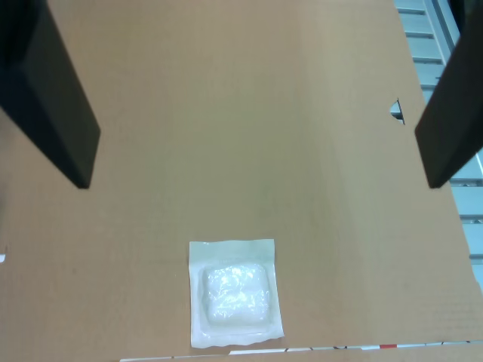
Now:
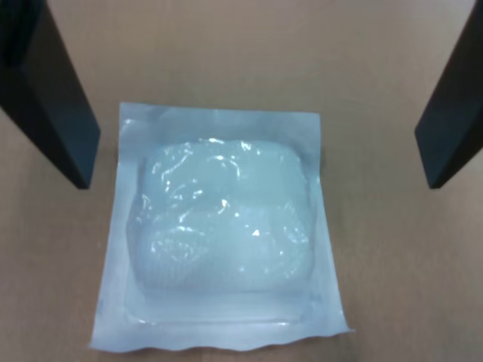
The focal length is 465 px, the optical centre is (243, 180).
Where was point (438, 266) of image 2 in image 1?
[321, 305]
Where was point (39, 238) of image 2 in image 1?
[163, 304]
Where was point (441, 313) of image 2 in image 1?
[320, 325]
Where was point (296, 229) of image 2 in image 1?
[264, 302]
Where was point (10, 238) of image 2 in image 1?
[152, 304]
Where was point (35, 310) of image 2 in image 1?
[168, 333]
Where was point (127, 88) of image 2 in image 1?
[187, 226]
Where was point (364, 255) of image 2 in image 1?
[291, 302]
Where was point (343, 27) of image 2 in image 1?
[285, 180]
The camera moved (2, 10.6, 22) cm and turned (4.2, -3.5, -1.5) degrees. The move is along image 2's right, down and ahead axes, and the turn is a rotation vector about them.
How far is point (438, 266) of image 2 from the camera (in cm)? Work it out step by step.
Same point in image 1: (321, 305)
Lens distortion: small
Without the rotation = (321, 305) rotated by (-4.2, 3.5, 1.5) degrees = (349, 347)
Parallax in x = 349 - 438 = -89 px
Pixels from centre = 349 - 243 = 106 px
Depth = (focal length * move right - pixels from centre * move ahead) / parallax = (465 * 2 - 106 * 22) / (-89) = (930 - 2332) / (-89) = -1402 / (-89) = 15.8 cm
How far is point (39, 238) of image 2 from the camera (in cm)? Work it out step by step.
Same point in image 1: (163, 304)
Lens distortion: small
Without the rotation = (163, 304) rotated by (-4.2, 3.5, 1.5) degrees = (187, 338)
Parallax in x = 187 - 39 = 148 px
Pixels from centre = 187 - 243 = -56 px
Depth = (focal length * move right - pixels from centre * move ahead) / parallax = (465 * 2 - (-56) * 22) / 148 = (930 - (-1232)) / 148 = 2162 / 148 = 14.6 cm
